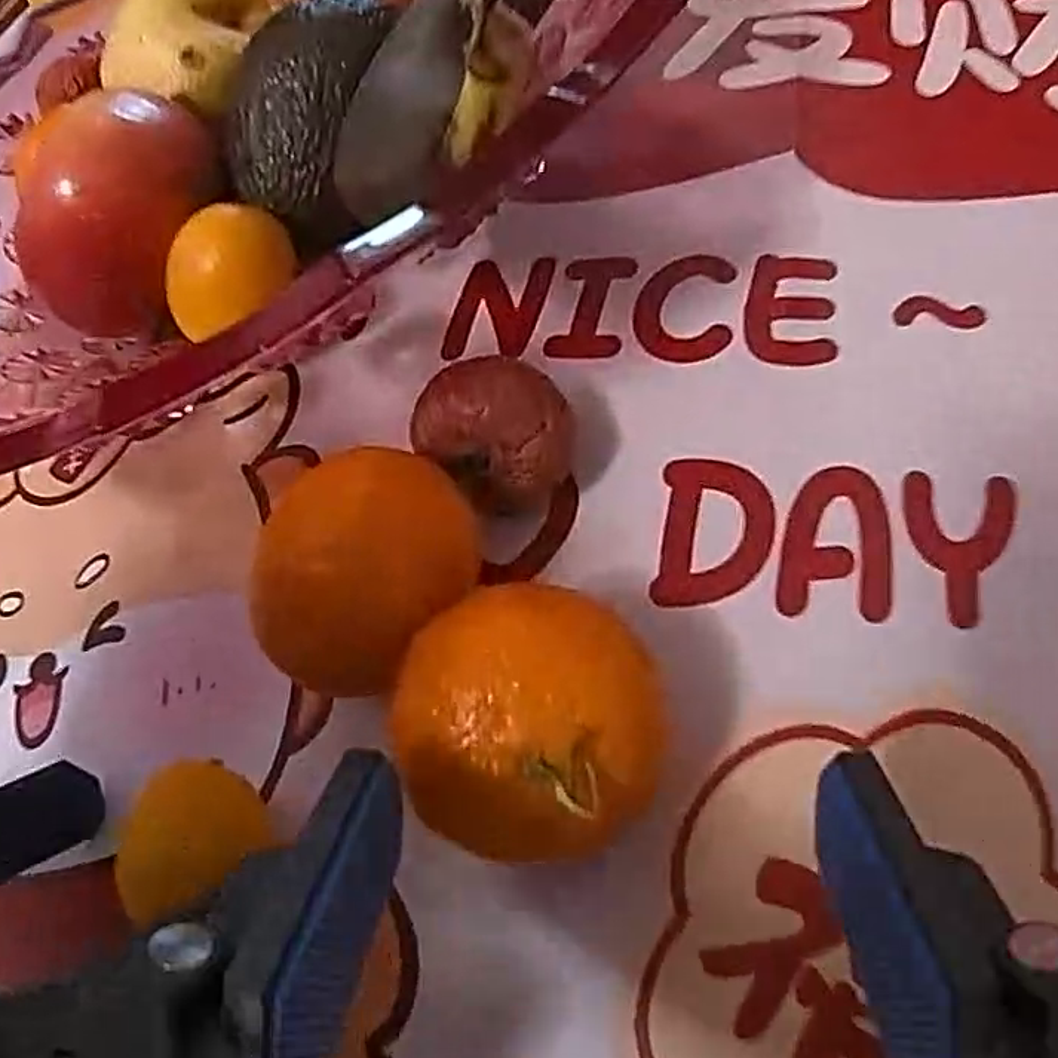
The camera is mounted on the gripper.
Find the true width of the large orange at (526, 713). Answer: About 4.2 cm.
closest to cam between the small dark reddish fruit at (493, 417) and the large orange at (526, 713)? Answer: The large orange.
What's the spatial distance between the small dark reddish fruit at (493, 417) and the large orange at (526, 713)? Answer: About 6.2 cm.
